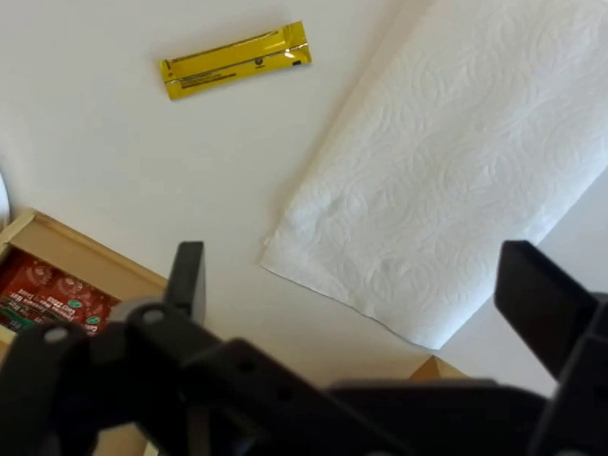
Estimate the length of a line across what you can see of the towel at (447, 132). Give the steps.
Real span ≈ 17.7 cm
Endpoints: (363, 80), (569, 207)
Span in the image = √((569 - 363)² + (207 - 80)²) = 242 px
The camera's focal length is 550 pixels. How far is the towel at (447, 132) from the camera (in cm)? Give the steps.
Depth = focal length × real span / span in the image = 550 × 17.7 / 242 = 40.2 cm
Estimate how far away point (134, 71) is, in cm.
40.5
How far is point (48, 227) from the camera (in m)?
0.457
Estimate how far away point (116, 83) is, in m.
0.410
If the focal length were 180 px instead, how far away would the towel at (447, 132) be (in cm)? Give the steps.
Depth = focal length × real span / span in the image = 180 × 17.7 / 242 = 13.2 cm
